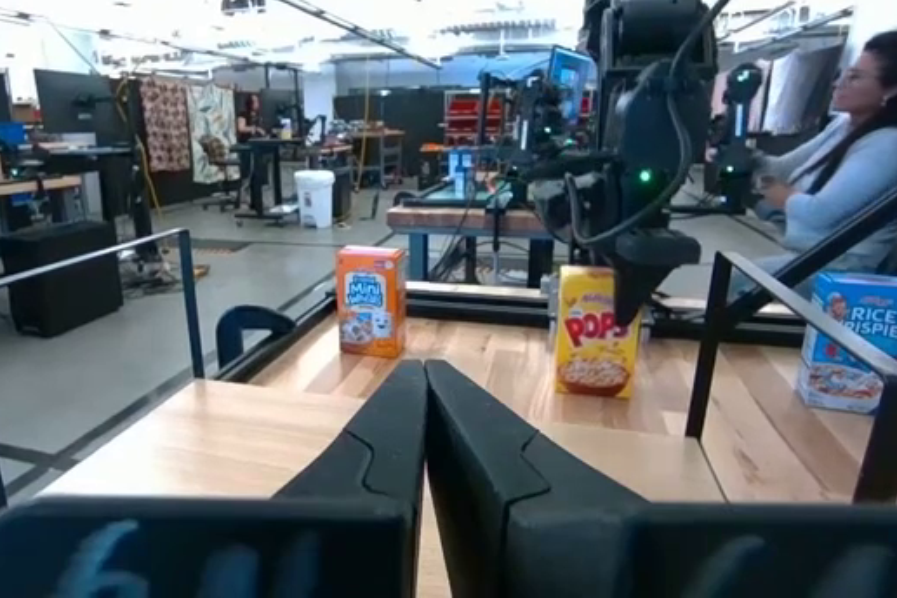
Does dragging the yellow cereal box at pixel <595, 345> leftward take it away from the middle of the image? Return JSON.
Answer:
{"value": "no"}
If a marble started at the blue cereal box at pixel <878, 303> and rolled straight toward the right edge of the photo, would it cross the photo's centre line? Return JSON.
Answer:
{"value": "no"}
